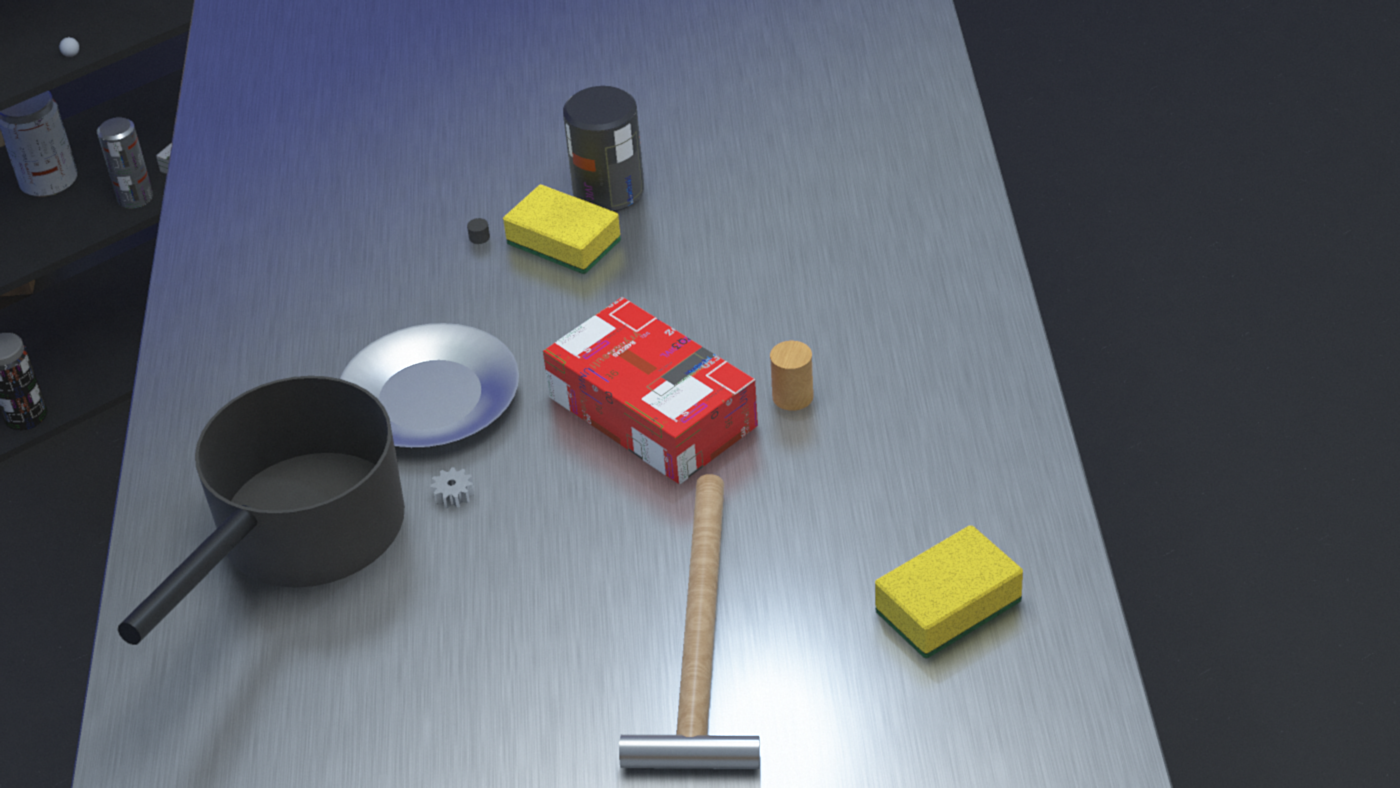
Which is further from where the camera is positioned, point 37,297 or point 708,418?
point 37,297

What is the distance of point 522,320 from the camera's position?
223.9 cm

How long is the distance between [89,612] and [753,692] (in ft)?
5.370

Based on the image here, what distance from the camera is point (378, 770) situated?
6.061 feet

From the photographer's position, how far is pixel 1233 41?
13.409 ft

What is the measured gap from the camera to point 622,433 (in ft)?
6.852

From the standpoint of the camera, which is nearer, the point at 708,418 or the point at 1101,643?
the point at 1101,643

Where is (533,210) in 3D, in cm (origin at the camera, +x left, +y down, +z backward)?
(16.6, -18.3, -230.8)

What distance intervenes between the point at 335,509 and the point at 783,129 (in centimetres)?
73.5

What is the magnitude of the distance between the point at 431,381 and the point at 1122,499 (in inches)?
55.52

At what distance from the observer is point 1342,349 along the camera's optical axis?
3488mm

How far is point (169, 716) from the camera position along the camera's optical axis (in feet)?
6.238

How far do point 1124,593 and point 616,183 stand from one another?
1.168 meters

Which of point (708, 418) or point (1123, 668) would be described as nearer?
point (1123, 668)

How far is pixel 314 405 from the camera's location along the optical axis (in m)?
2.076

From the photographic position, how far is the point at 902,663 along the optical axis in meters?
1.896

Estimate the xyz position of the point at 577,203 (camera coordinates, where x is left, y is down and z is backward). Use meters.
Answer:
(0.123, -0.191, -2.312)
